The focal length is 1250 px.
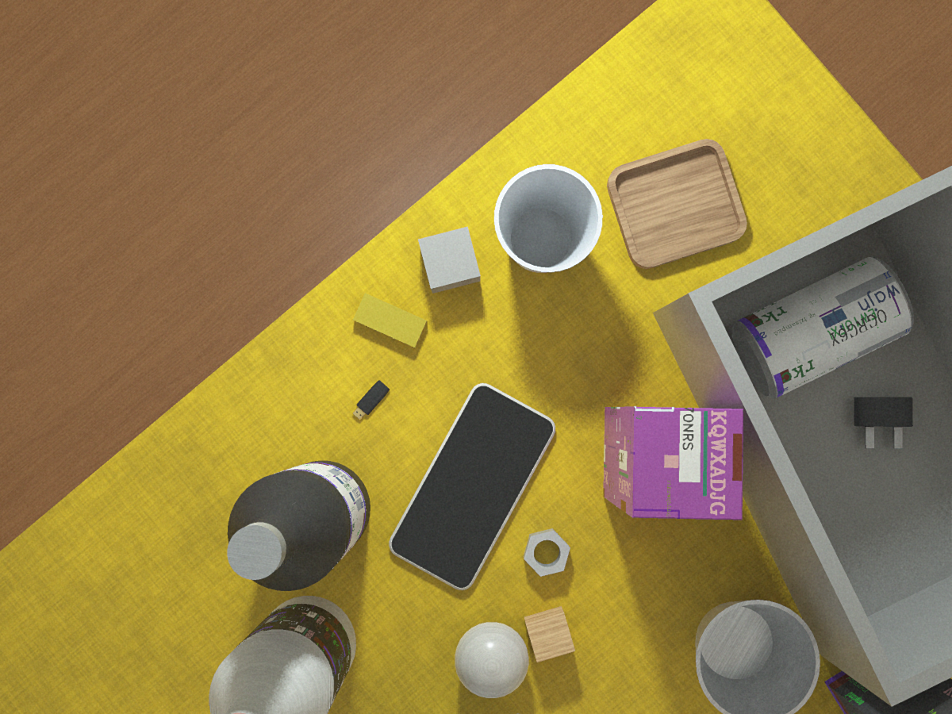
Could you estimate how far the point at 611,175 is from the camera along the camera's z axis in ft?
3.236

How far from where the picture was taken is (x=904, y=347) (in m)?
0.991

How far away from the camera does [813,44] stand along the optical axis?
6.261 ft

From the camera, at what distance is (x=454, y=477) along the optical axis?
982 millimetres

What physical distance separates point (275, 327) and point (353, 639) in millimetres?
252

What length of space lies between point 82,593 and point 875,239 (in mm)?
688

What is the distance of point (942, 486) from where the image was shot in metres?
0.986

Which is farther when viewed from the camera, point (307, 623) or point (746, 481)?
point (746, 481)

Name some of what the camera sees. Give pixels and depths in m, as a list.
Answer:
- ball (491, 660): 0.929 m
- cube (450, 259): 0.958 m

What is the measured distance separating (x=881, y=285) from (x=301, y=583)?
477mm

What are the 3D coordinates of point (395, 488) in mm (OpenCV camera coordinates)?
(-64, 104, 990)

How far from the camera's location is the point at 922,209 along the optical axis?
0.891 m

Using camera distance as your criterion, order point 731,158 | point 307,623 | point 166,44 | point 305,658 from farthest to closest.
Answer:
point 166,44 → point 731,158 → point 307,623 → point 305,658

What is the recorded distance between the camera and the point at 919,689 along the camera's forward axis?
814mm

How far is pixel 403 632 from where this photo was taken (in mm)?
985

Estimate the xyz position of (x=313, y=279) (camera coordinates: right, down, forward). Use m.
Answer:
(-0.246, -0.117, 1.896)

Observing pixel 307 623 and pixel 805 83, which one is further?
pixel 805 83

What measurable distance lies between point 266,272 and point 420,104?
0.348 m
